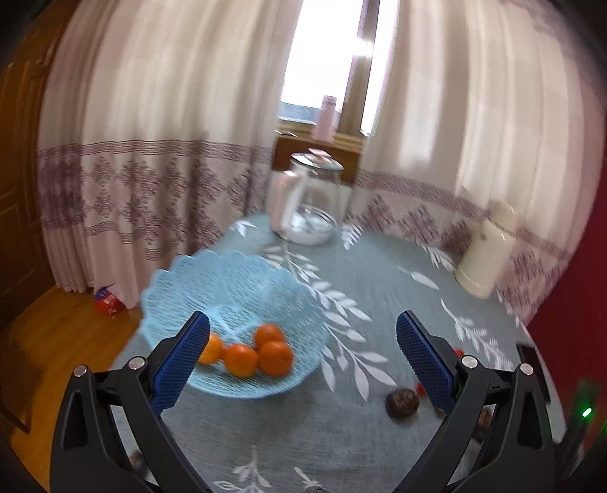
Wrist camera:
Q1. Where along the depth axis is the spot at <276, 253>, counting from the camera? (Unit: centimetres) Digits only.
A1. 47

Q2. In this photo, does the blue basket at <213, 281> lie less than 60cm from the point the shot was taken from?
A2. yes

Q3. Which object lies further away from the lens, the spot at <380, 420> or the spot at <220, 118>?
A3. spot at <220, 118>

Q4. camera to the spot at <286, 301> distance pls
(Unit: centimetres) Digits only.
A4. 32

